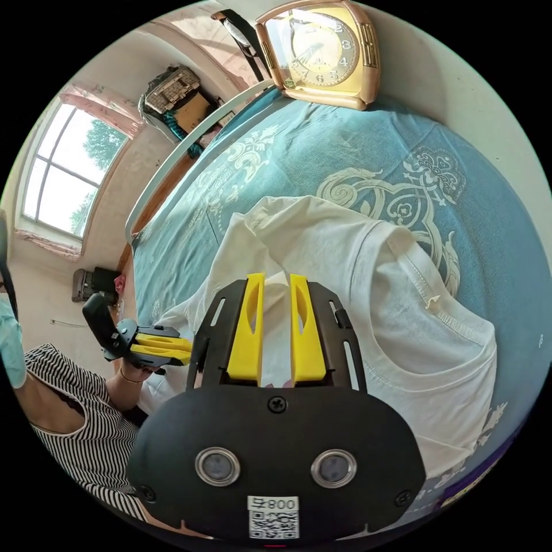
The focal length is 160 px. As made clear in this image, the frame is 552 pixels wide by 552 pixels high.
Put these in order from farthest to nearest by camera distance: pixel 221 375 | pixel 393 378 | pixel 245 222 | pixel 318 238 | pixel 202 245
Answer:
pixel 202 245, pixel 245 222, pixel 318 238, pixel 393 378, pixel 221 375

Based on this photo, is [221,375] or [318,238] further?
[318,238]

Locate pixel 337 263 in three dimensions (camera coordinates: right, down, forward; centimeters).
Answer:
(7.3, -1.9, 18.6)

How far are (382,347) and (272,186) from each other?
30.3 cm

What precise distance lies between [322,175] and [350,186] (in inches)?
2.08

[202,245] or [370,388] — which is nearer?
[370,388]

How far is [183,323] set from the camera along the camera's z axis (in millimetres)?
295

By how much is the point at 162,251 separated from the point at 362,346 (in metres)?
0.53

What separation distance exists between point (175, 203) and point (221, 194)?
0.25 metres

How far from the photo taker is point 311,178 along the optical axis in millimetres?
235

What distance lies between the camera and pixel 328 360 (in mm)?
63

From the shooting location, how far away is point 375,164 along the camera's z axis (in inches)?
7.38

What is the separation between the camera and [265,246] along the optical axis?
0.780 ft

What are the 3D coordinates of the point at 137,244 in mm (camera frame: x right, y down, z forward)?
(-614, -151, 531)

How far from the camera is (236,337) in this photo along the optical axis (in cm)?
7.2

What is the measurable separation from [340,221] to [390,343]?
0.16 meters

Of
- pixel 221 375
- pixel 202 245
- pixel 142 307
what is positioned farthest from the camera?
pixel 142 307

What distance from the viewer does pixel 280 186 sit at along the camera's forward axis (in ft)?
0.85

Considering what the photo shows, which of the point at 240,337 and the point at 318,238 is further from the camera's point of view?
the point at 318,238

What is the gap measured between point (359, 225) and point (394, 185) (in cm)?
10.1

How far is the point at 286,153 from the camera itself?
27.0 centimetres

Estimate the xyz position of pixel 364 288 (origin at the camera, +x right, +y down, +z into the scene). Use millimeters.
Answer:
(96, 10, 161)

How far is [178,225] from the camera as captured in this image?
1.295 feet
